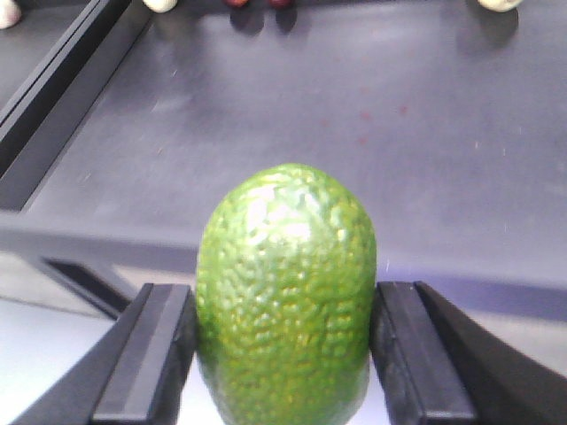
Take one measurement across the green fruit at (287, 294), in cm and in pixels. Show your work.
Physical size ≈ 4.7 cm
Edges: (197, 294), (372, 294)
Size in pixels = 372 - 197 = 175 px
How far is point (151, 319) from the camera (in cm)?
10.1
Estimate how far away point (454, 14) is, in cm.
74.4
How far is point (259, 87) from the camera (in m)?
0.759
